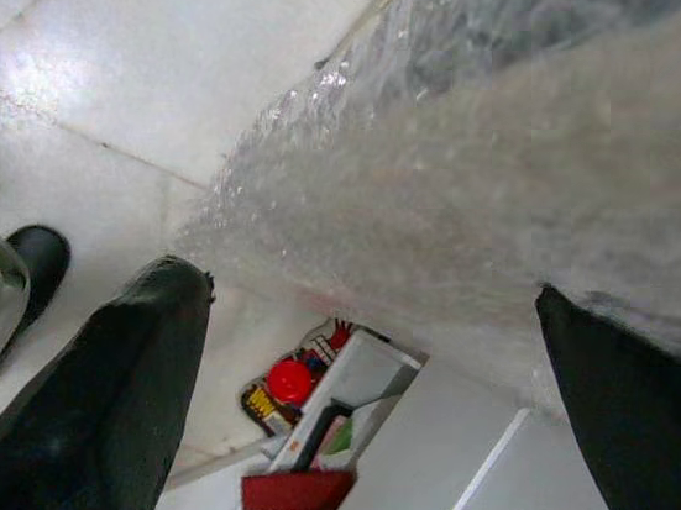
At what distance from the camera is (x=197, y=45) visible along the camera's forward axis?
57.1cm

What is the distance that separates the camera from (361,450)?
1.527ft

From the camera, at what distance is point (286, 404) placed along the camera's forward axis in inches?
23.50

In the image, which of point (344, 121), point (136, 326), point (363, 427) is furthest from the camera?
point (363, 427)

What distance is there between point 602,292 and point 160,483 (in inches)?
2.98

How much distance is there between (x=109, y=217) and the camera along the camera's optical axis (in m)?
0.576

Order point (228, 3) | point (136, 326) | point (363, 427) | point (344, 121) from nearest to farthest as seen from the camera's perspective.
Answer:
point (136, 326), point (344, 121), point (363, 427), point (228, 3)

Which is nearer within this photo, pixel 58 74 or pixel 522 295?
pixel 522 295

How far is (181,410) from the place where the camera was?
8.6 centimetres

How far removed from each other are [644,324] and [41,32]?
0.609 meters

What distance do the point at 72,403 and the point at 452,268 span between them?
0.289 ft

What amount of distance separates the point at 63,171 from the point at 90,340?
55.8 cm

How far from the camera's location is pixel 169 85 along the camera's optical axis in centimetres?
56.9

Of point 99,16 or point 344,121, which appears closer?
point 344,121

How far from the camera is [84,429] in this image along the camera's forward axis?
0.057 m

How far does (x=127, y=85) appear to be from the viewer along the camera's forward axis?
1.814ft

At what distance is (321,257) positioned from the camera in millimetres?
141

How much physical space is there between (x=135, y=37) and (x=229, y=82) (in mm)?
108

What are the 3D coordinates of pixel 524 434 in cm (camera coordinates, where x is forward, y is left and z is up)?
(33.3, -12.2, -11.9)

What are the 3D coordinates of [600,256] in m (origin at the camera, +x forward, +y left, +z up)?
(0.077, -0.039, 0.000)

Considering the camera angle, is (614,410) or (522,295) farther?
(522,295)

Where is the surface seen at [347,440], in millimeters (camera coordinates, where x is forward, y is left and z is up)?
(492, -6, -183)

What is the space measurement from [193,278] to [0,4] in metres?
0.562
